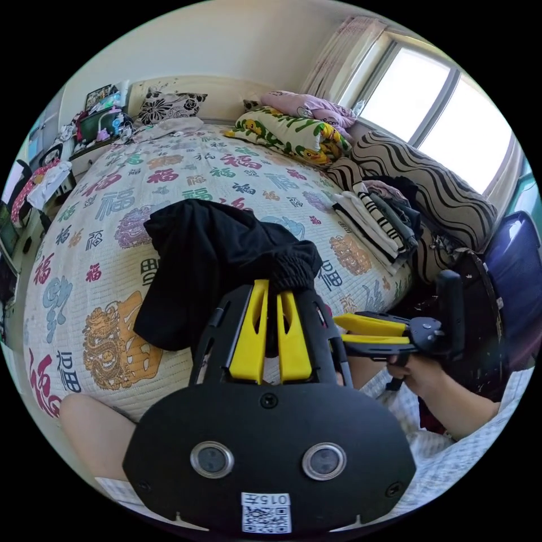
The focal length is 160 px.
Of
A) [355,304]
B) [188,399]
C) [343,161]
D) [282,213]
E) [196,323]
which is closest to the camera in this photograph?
[188,399]

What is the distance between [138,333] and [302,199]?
80.2cm

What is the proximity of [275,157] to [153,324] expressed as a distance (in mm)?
1280

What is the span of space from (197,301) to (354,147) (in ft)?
5.104

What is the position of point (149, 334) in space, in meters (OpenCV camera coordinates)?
(-0.237, 0.111, 0.238)

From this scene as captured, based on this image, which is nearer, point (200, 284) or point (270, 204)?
point (200, 284)

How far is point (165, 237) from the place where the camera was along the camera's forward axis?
11.57 inches

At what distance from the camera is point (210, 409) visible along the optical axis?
0.138 ft

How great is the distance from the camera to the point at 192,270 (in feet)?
0.895

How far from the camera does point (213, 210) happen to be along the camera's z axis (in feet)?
1.007

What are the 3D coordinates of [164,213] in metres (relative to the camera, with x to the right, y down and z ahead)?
(-0.263, -0.154, 0.314)

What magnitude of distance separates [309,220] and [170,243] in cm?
52.3

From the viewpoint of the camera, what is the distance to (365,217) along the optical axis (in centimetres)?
65.2

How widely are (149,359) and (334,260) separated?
0.597m

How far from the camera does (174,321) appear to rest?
0.888ft

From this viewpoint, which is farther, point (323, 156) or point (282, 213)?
point (323, 156)

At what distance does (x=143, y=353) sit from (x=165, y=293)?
13.5 centimetres

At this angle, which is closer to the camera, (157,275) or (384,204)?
(157,275)

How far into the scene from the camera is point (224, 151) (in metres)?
0.827

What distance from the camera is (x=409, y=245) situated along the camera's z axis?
571 millimetres

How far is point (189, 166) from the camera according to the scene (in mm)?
614

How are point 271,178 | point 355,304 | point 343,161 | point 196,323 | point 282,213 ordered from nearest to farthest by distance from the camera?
point 196,323
point 355,304
point 282,213
point 271,178
point 343,161

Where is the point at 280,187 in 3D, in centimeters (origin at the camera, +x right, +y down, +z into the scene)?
(4.1, -44.2, 71.2)
